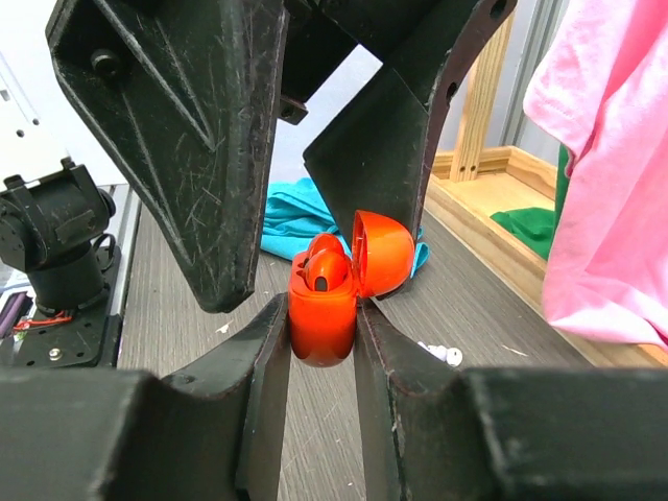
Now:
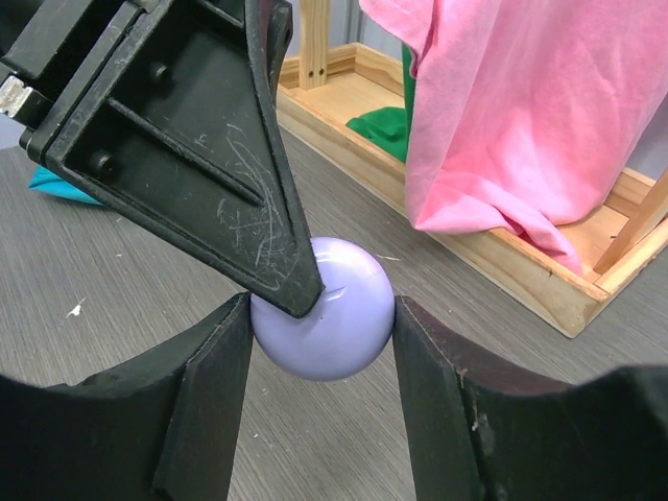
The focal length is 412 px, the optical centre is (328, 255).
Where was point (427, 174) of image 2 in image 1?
[570, 271]
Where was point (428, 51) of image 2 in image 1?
[586, 154]
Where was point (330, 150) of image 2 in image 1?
[470, 238]
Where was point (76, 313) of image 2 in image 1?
[223, 331]
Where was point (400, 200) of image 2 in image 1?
[536, 297]
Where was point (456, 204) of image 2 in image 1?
[600, 309]
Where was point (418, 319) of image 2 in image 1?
on the gripper
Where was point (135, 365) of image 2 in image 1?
on the gripper
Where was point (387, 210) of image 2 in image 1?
[521, 304]
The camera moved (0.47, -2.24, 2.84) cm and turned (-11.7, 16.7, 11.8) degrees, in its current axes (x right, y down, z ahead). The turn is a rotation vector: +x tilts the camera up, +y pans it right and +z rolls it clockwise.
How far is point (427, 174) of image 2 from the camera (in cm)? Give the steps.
Match in image 1: (570, 271)
Lens distortion: small
Corrected for the turn = (570, 271) rotated by (11.7, -16.7, -11.8) degrees = (423, 155)
Parallax in y = 155 − 174 = -19 px
Pixels from centre = 155 − 255 = -100 px
Depth = (focal length × move down − pixels from centre × move ahead) / parallax = (412 × (-2.24) − (-100) × 2.84) / (-19) = (-922.88 − (-284)) / (-19) = -638.88 / (-19) = 33.6 cm
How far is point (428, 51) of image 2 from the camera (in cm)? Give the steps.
Match in image 1: (586, 154)
Lens distortion: small
Corrected for the turn = (586, 154) rotated by (11.7, -16.7, -11.8) degrees = (423, 39)
Parallax in y = 39 − 51 = -12 px
Pixels from centre = 39 − 255 = -216 px
Depth = (focal length × move down − pixels from centre × move ahead) / parallax = (412 × (-2.24) − (-216) × 2.84) / (-12) = (-922.88 − (-613.44)) / (-12) = -309.44 / (-12) = 25.8 cm
